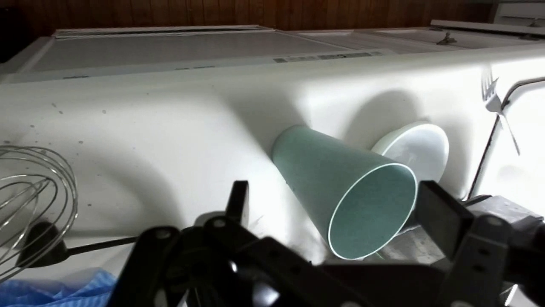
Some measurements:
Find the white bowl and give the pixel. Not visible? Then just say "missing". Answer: [417, 149]
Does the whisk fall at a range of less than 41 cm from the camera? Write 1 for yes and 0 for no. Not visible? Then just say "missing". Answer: 1
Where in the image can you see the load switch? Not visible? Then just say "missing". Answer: missing
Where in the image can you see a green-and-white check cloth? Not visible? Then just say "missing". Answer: missing
